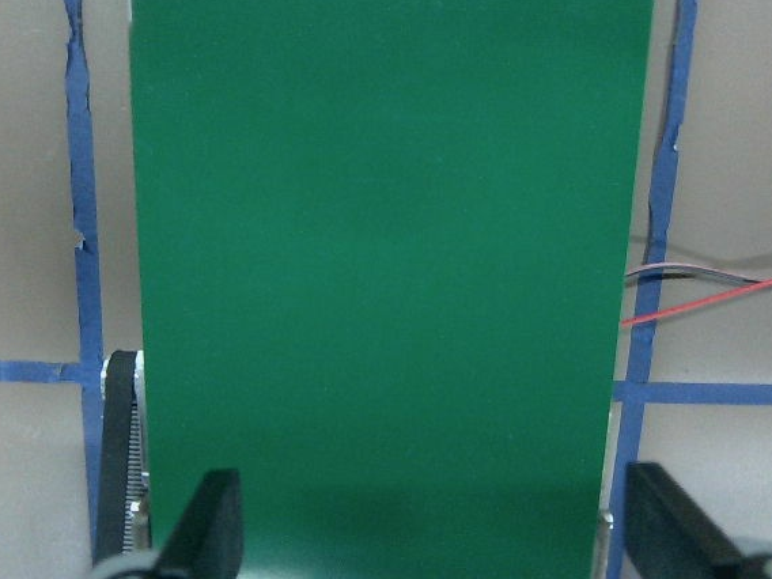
| the green conveyor belt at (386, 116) forward separation from the gripper tips along the gripper's axis | 3.6 cm |
| the green conveyor belt offset left or right of the jaws | 1.1 cm left |
